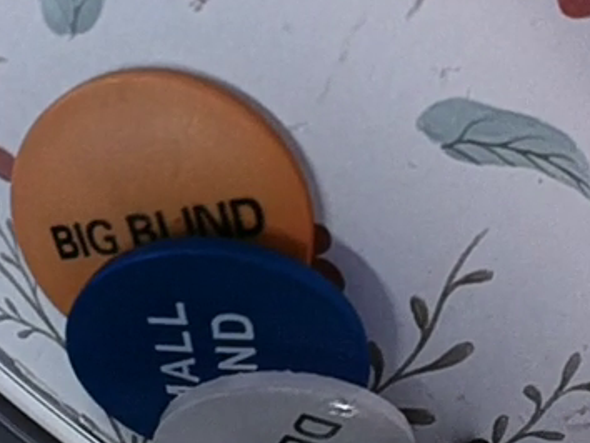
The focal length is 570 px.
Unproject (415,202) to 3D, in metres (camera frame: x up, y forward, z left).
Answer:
(0.003, 0.079, -0.017)

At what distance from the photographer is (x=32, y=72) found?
0.077 meters

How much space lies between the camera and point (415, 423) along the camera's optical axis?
0.096 metres

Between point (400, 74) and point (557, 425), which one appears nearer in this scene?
point (400, 74)

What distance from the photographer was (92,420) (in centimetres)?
10.6

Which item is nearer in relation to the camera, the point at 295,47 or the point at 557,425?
the point at 295,47

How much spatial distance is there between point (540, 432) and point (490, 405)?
0.013 meters

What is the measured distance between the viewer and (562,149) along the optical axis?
73mm

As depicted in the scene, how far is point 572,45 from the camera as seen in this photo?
6.7 centimetres

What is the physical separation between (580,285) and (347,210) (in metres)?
0.039

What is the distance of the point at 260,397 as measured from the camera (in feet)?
0.275

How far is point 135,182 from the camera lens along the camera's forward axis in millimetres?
80

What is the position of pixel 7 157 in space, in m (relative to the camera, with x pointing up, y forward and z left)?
(0.010, 0.084, 0.047)

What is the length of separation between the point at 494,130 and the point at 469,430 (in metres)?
0.055

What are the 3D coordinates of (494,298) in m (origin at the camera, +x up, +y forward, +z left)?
(-0.012, 0.084, -0.031)

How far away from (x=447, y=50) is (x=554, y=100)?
16mm

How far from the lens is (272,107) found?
2.98 inches

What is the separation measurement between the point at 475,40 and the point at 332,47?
1.9 cm

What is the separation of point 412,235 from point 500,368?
0.097ft

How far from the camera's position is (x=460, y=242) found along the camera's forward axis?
80 mm
